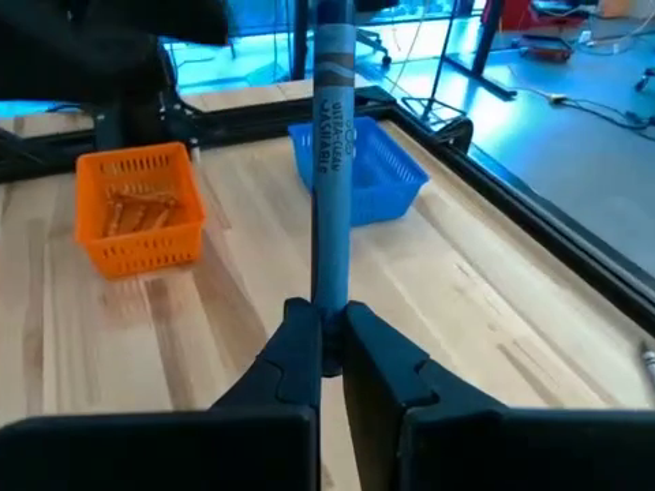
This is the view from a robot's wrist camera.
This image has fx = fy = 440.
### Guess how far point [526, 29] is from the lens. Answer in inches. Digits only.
147.1

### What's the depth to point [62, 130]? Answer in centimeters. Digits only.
60.0

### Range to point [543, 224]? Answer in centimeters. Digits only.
50.0

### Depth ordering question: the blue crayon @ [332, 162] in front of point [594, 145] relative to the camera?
Yes

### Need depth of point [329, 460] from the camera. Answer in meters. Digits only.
0.301

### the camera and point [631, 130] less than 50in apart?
No

